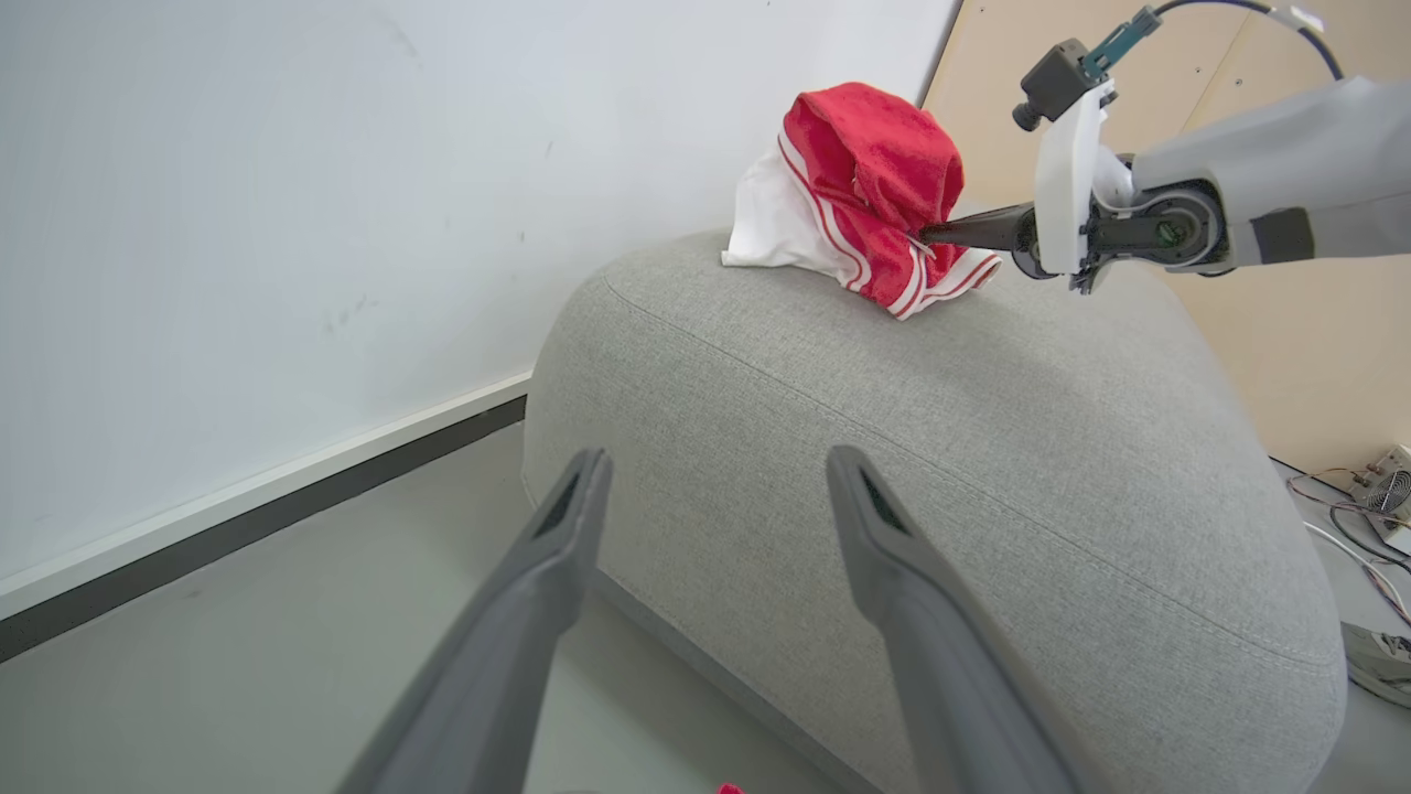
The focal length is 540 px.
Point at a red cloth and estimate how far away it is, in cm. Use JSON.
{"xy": [869, 150], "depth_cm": 34.3}
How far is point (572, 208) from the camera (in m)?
0.65
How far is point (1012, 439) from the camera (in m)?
0.31
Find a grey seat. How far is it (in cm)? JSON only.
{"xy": [1041, 411], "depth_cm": 32.6}
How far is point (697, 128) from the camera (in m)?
0.76
